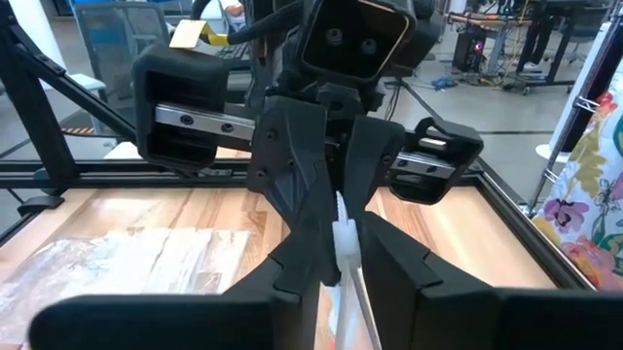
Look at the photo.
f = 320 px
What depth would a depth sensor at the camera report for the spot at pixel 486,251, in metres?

0.424 metres

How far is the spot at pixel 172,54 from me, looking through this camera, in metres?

0.145 metres

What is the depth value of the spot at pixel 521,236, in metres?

0.438 metres

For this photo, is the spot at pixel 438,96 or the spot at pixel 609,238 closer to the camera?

The spot at pixel 609,238

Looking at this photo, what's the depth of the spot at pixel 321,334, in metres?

0.324 metres

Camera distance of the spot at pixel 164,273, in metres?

0.391 metres

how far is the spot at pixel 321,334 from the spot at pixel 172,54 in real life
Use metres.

0.294 metres

